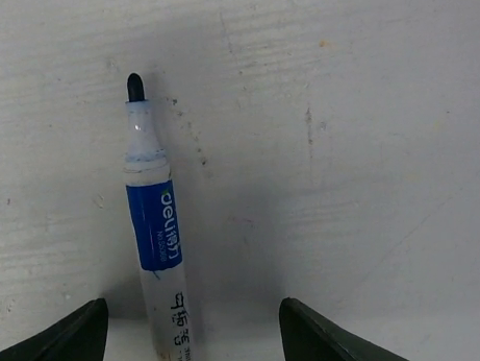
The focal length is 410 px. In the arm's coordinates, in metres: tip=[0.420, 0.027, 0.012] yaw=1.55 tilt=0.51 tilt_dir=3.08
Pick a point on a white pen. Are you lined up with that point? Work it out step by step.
White pen: pixel (151, 198)
Going straight down, the gripper lands at: (191, 288)
Gap right in the picture ≈ -0.012 m
Gap up in the picture ≈ 0.038 m
Picture right, in the arm's axes = (cos(yaw), sin(yaw)) = (cos(1.55), sin(1.55)) = (0.021, 1.000)
Picture up, in the arm's axes = (-sin(yaw), cos(yaw)) = (-1.000, 0.021)
Move = gap right × picture right + gap up × picture up = -0.012 × (0.021, 1.000) + 0.038 × (-1.000, 0.021) = (-0.038, -0.011) m
Goal = tip + move = (0.420, 0.027) + (-0.038, -0.011) = (0.382, 0.016) m
Distance to move = √((-0.038)² + (-0.011)²) = 0.040 m
Lined up (within 0.02 m)? 0.040 ≥ 0.02, so no
